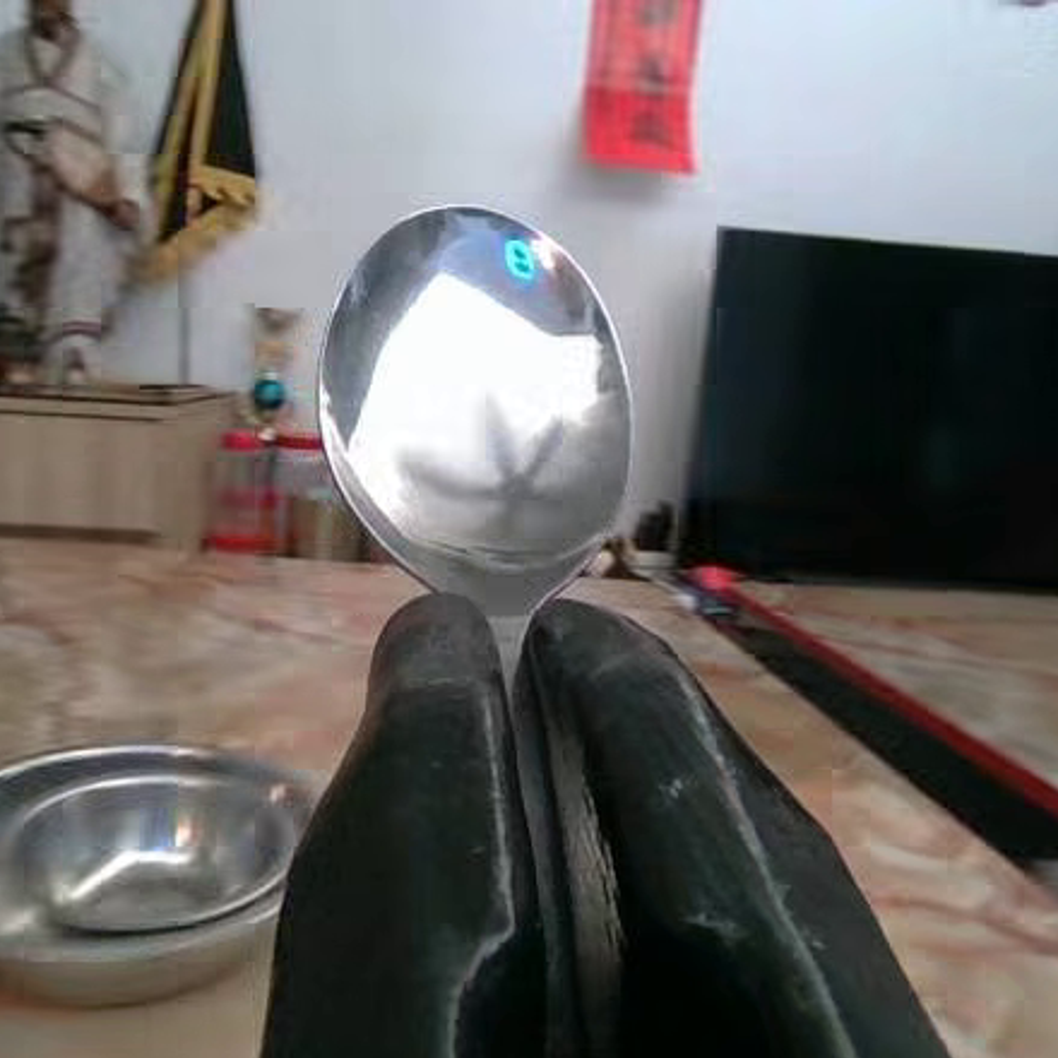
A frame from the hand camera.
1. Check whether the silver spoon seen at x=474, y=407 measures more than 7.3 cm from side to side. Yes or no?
No
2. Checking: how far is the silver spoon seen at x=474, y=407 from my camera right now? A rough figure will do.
0.12 m from the camera.
